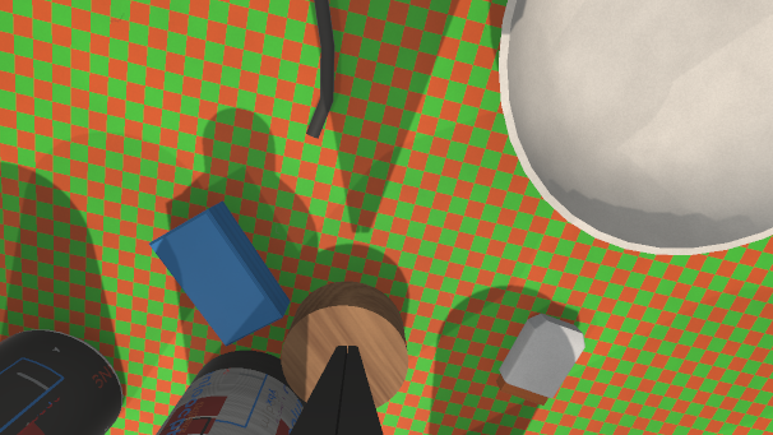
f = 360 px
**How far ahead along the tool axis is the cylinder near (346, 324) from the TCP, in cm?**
2.2 centimetres.

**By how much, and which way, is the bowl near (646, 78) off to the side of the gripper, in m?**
Right by 0.125 metres.

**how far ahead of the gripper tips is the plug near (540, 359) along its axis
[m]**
0.037 metres.

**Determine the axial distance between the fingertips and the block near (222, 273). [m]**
0.029 metres.

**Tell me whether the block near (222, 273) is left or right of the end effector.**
Left.

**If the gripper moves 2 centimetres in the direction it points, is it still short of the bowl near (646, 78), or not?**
Yes.

